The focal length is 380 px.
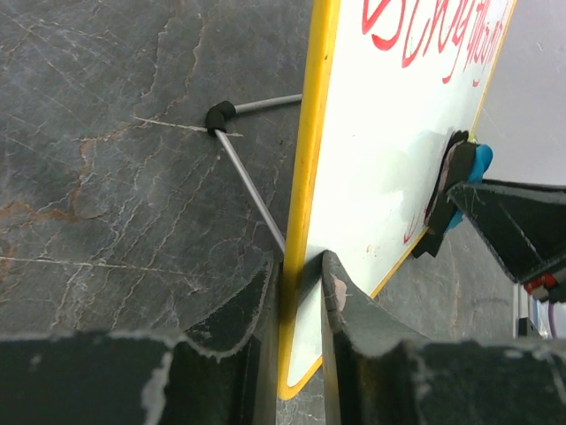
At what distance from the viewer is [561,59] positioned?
0.446 meters

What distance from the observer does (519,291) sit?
49.4 cm

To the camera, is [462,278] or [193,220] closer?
[193,220]

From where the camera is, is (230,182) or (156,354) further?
(230,182)

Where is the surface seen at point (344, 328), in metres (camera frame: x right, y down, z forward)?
(0.013, 0.024, 0.077)

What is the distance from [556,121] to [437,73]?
41.7 centimetres

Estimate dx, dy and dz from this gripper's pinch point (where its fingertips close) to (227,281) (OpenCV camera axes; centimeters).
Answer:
(-3.6, 1.7, 5.1)

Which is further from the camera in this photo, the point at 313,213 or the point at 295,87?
the point at 295,87

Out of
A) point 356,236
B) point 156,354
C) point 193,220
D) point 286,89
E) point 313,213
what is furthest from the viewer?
point 286,89

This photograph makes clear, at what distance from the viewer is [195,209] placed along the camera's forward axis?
0.202 m

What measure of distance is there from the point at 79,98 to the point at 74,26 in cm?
4.1

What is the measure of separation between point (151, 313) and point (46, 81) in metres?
0.112

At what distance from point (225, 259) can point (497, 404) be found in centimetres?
18.1

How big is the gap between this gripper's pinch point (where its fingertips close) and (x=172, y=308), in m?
0.068

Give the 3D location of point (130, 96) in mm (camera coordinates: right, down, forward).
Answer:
(-77, -59, 199)

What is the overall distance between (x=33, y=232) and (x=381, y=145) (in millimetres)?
142

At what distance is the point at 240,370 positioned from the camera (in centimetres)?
4.9

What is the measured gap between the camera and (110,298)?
16.1cm

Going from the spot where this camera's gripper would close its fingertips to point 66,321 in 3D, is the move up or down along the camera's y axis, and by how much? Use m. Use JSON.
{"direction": "down", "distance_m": 0.022}

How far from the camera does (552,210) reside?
0.769ft

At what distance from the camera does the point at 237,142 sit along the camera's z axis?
239mm

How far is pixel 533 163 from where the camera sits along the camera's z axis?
0.530 metres

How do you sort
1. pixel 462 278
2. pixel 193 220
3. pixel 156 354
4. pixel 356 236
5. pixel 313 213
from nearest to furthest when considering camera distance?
pixel 156 354 < pixel 313 213 < pixel 356 236 < pixel 193 220 < pixel 462 278

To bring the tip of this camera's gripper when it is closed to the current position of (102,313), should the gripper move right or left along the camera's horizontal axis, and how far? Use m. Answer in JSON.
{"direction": "left", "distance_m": 0.079}

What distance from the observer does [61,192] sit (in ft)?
0.533

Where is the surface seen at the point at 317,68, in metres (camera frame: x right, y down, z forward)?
(0.009, -0.037, 0.098)

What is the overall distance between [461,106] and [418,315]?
0.168 m
